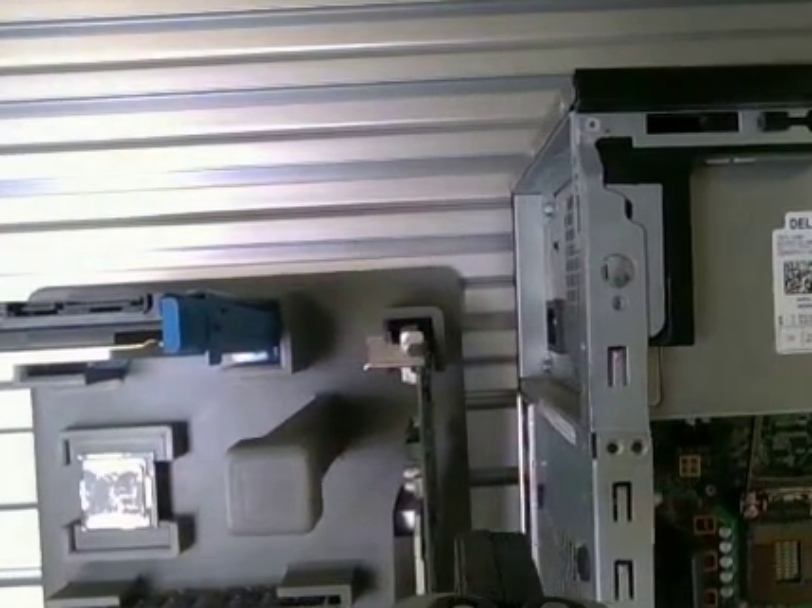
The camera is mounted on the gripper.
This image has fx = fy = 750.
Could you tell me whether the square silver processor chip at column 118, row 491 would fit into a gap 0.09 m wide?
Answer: yes
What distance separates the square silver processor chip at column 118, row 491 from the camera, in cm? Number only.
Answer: 36.0
